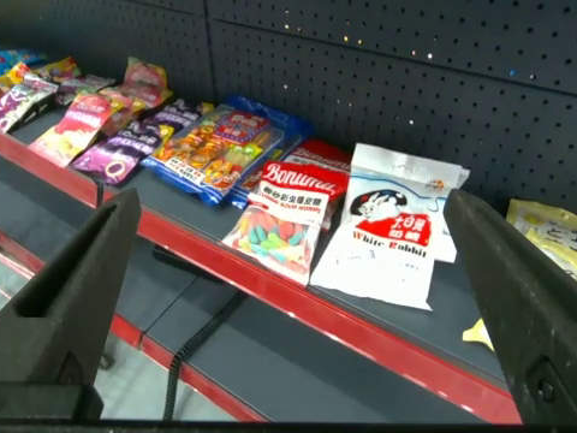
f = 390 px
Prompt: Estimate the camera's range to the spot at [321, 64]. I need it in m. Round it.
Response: Roughly 0.62 metres

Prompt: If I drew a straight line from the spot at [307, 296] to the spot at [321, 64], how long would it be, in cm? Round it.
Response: Roughly 36 centimetres

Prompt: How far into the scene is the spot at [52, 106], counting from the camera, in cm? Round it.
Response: Roughly 78 centimetres

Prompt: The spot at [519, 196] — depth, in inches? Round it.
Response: Roughly 24 inches

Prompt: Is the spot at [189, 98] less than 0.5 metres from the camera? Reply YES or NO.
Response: NO

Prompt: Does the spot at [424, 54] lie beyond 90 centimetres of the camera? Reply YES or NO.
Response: NO

